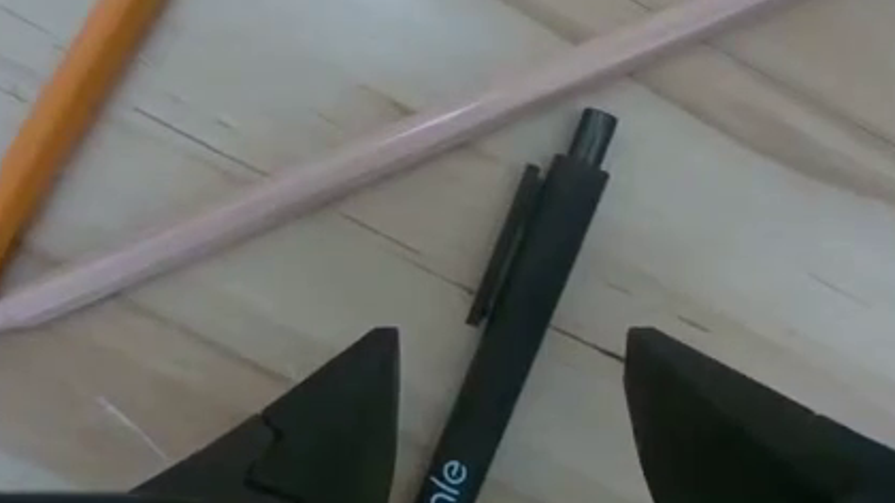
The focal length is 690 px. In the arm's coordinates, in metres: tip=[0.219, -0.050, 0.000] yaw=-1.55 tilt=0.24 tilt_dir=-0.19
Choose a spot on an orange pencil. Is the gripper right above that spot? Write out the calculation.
Orange pencil: pixel (9, 209)
Going straight down, the gripper lands at: (507, 335)
Error right in the image ≈ -0.082 m
Error up in the image ≈ 0.022 m
Image right, in the arm's axes = (cos(yaw), sin(yaw)) = (cos(-1.55), sin(-1.55)) = (0.021, -1.000)
Image up, in the arm's axes = (-sin(yaw), cos(yaw)) = (1.000, 0.021)
Move = error right · image right + error up · image up = -0.082 · (0.021, -1.000) + 0.022 · (1.000, 0.021) = (0.020, 0.082) m
New position = tip + move = (0.219, -0.050) + (0.020, 0.082) = (0.239, 0.032) m
Length of the move = √(0.020² + 0.082²) = 0.084 m
Lined up (within 0.02 m)? 0.084 ≥ 0.02, so no
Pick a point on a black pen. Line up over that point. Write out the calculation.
Black pen: pixel (499, 348)
Going straight down, the gripper lands at: (507, 335)
Error right in the image ≈ -0.001 m
Error up in the image ≈ -0.002 m
Image right, in the arm's axes = (cos(yaw), sin(yaw)) = (cos(-1.55), sin(-1.55)) = (0.021, -1.000)
Image up, in the arm's axes = (-sin(yaw), cos(yaw)) = (1.000, 0.021)
Move = error right · image right + error up · image up = -0.001 · (0.021, -1.000) + (-0.002) · (1.000, 0.021) = (-0.002, 0.001) m
New position = tip + move = (0.219, -0.050) + (-0.002, 0.001) = (0.217, -0.049) m
Length of the move = √((-0.002)² + 0.001²) = 0.002 m
Lined up before the move (within 0.02 m)? 0.002 < 0.02, so yes
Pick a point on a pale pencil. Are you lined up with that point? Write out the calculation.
Pale pencil: pixel (467, 111)
Going straight down, the gripper lands at: (507, 335)
Error right in the image ≈ -0.007 m
Error up in the image ≈ 0.038 m
Image right, in the arm's axes = (cos(yaw), sin(yaw)) = (cos(-1.55), sin(-1.55)) = (0.021, -1.000)
Image up, in the arm's axes = (-sin(yaw), cos(yaw)) = (1.000, 0.021)
Move = error right · image right + error up · image up = -0.007 · (0.021, -1.000) + 0.038 · (1.000, 0.021) = (0.038, 0.008) m
New position = tip + move = (0.219, -0.050) + (0.038, 0.008) = (0.257, -0.042) m
Length of the move = √(0.038² + 0.008²) = 0.039 m
Lined up (within 0.02 m)? 0.039 ≥ 0.02, so no
